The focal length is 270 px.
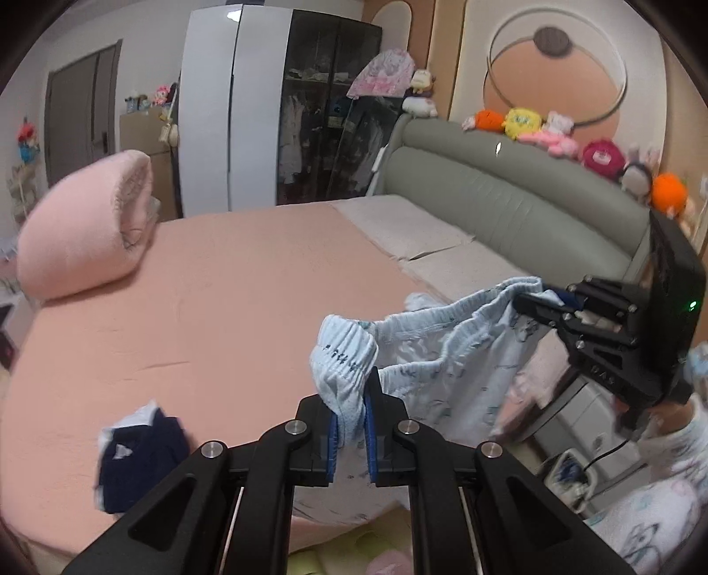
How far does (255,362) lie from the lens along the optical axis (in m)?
0.565

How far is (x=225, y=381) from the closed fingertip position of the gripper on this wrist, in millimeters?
480

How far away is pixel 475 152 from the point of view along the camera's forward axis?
1.002 metres

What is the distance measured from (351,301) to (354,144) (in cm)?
174.5

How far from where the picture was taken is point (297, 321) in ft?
2.245

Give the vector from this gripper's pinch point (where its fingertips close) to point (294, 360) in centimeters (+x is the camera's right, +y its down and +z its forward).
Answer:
(-12.4, 9.0, 45.6)

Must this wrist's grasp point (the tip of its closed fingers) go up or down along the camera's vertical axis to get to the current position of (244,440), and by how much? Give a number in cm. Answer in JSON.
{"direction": "down", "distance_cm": 21.1}

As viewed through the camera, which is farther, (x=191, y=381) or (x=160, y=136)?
(x=160, y=136)

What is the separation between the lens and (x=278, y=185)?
6.263 ft

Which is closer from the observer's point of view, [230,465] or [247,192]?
[230,465]

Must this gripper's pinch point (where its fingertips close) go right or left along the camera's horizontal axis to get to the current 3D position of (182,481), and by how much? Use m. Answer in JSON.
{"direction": "left", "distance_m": 0.044}

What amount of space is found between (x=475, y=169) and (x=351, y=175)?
1.300 meters

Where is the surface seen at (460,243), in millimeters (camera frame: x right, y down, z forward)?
(450, -250, 1030)

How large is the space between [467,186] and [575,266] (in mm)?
592

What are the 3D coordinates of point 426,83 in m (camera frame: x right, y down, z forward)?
(0.444, -1.287, 1.154)

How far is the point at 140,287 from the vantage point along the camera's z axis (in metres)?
0.693

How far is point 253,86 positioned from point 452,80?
1.259 metres

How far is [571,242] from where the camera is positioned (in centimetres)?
73.1

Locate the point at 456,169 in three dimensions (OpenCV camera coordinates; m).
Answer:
(0.507, -0.643, 1.117)

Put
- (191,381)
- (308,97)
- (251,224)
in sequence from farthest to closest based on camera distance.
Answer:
1. (308,97)
2. (251,224)
3. (191,381)

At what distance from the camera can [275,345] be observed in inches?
24.11

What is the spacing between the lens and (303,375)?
0.558 meters

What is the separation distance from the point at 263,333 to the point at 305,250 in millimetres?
430

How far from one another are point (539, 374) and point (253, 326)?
758 mm

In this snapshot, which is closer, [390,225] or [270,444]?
[270,444]

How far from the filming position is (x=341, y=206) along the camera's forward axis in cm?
132.0

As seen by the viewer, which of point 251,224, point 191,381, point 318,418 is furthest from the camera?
point 251,224
